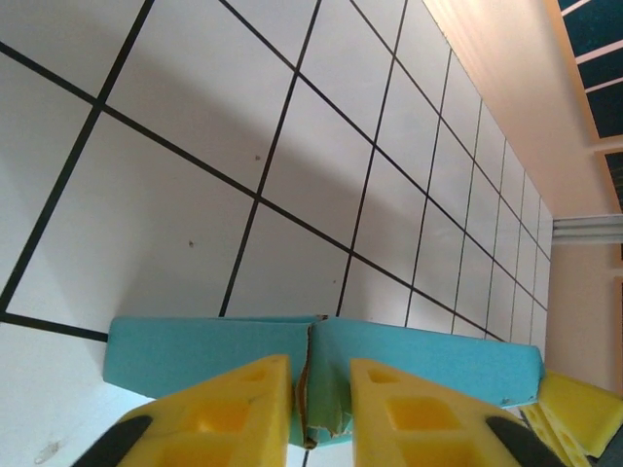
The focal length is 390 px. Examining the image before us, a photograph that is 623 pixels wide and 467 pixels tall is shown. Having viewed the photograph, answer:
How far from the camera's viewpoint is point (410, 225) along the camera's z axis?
0.376 metres

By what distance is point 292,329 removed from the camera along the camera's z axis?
0.325 feet

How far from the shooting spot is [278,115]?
0.259 meters

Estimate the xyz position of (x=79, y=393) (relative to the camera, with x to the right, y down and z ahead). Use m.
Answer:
(-0.102, 0.070, 0.168)

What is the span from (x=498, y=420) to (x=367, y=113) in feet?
0.994

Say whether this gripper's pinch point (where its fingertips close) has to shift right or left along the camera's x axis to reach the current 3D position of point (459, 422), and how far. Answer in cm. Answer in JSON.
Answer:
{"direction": "right", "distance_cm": 2.3}

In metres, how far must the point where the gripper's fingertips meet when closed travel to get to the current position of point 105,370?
0.127

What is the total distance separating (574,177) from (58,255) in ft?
2.411

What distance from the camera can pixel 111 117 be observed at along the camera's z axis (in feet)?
0.600

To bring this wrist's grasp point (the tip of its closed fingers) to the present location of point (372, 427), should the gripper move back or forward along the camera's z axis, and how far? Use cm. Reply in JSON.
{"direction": "back", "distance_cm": 3.3}

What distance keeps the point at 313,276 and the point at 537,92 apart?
42.0 cm

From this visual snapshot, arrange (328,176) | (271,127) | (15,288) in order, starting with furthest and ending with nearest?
(328,176) → (271,127) → (15,288)

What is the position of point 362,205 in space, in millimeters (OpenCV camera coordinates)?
(44, -25, 322)

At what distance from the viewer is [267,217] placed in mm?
249

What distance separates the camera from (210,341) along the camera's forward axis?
0.123 m

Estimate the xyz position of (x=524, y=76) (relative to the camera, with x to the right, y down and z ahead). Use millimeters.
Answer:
(266, -197, 472)

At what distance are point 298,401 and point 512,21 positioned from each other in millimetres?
473

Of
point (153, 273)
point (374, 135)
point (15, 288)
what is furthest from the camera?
point (374, 135)

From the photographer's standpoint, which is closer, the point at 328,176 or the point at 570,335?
the point at 328,176

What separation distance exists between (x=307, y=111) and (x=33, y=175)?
0.177 metres

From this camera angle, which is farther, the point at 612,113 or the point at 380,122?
the point at 612,113

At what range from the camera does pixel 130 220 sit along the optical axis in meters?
0.187

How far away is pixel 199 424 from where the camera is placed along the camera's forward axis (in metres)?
0.069

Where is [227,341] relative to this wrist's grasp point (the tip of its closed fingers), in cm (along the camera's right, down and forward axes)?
(-2.7, -0.2, 2.4)

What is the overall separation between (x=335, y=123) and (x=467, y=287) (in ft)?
0.929

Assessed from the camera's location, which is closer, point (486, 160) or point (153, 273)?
point (153, 273)

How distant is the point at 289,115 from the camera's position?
0.874 ft
